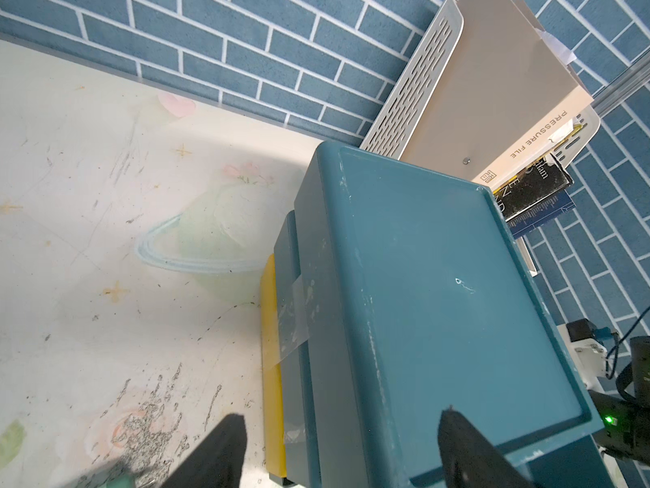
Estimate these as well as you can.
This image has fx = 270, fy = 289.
Input: How far from the spot at (467, 353) is the spot at (417, 242), in cm?
Output: 7.4
Input: How far from the spot at (224, 184) is the spot at (288, 442), in cm?
Output: 34.3
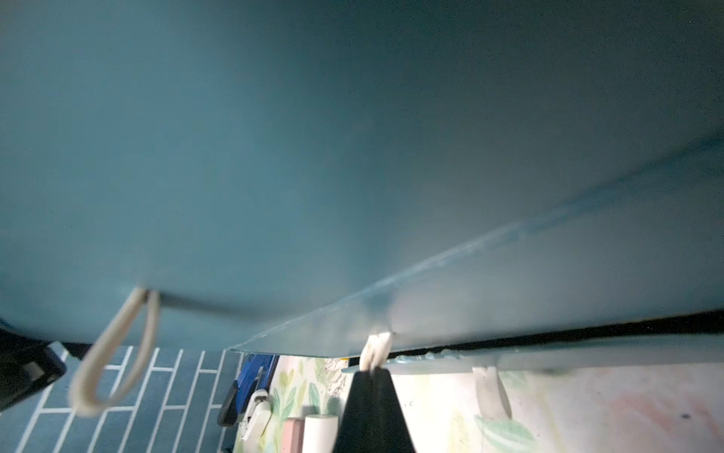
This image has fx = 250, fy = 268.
Input: How far from the spot at (136, 244) is the spot at (272, 359), in cm?
Output: 47.4
Input: How far from the spot at (141, 237) is the spot at (135, 395), in cm?
Output: 67.0
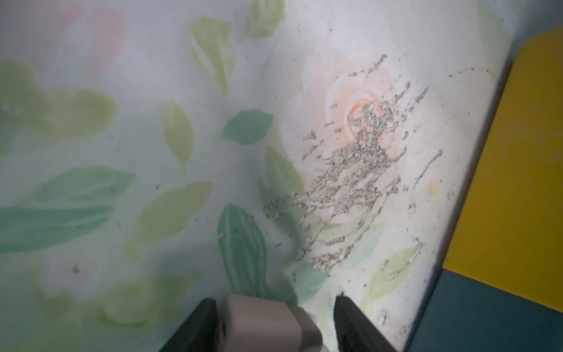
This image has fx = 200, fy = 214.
Input: How far from the spot at (428, 90) is the spot at (507, 100), in cm?
Output: 8.9
Input: How far from the spot at (213, 251) is the spot at (235, 50), in cm?
Output: 8.9
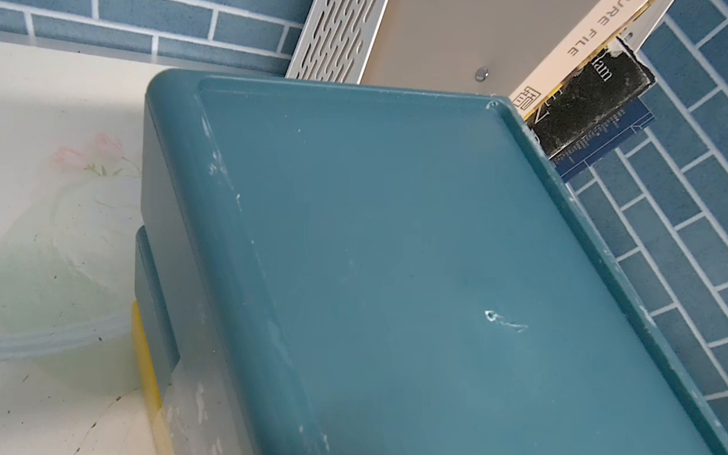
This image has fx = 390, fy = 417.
Input: How far from the spot at (666, 154) is the spot at (365, 363), in cm?
Output: 72.5
Input: How far from the spot at (516, 431) is the spot at (434, 32), in cm?
Output: 28.4
